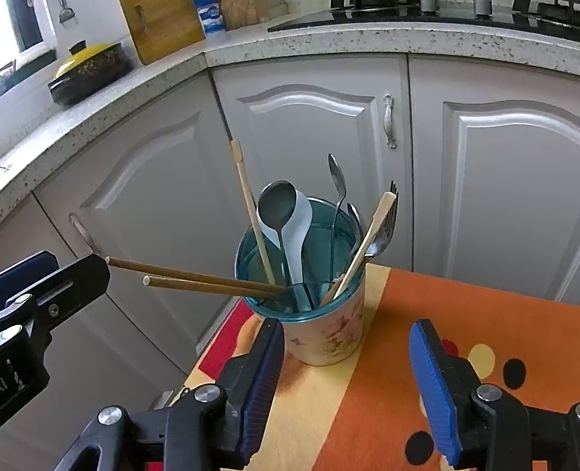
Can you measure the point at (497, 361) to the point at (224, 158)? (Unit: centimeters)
around 73.6 cm

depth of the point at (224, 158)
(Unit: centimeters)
around 82.9 cm

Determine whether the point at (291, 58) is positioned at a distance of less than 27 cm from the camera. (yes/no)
no

